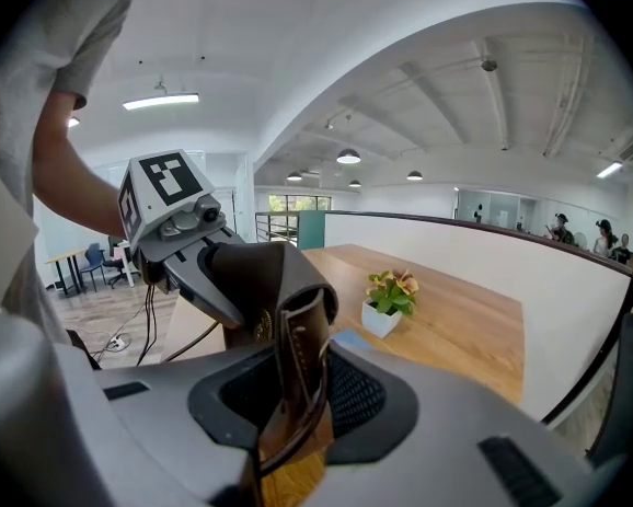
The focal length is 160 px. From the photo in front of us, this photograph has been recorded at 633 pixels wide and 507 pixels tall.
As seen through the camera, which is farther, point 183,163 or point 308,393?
point 183,163

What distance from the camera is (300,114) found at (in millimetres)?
1629

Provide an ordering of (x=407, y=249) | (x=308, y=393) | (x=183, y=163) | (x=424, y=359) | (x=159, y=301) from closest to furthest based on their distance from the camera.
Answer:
1. (x=308, y=393)
2. (x=183, y=163)
3. (x=424, y=359)
4. (x=407, y=249)
5. (x=159, y=301)

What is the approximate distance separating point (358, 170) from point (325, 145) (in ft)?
6.032

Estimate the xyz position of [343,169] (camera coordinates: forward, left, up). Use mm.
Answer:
(5815, -1011, 3158)

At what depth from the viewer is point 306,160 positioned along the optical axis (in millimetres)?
5463

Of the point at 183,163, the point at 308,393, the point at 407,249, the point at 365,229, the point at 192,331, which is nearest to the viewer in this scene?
the point at 308,393

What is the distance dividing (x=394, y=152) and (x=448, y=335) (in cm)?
646.2

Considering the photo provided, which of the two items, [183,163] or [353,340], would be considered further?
[353,340]

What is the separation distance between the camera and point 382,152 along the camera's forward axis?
5.039 metres

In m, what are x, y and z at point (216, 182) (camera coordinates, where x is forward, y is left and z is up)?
(3.916, 2.717, 1.969)

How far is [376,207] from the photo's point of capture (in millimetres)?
5913

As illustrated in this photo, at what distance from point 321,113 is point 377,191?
15.446 ft

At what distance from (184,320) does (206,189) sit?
361 millimetres

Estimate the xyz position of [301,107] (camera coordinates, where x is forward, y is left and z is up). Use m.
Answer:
(1.552, 0.157, 1.674)

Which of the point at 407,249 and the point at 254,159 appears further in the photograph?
the point at 254,159

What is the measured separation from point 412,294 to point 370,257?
24.58 inches

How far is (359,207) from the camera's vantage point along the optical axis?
6253 mm

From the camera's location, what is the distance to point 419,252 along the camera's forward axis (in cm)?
78.7

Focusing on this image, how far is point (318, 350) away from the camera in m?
0.087

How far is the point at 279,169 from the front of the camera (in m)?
5.303

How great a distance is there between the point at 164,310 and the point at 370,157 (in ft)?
22.288

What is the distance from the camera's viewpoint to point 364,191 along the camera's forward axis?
6.015m
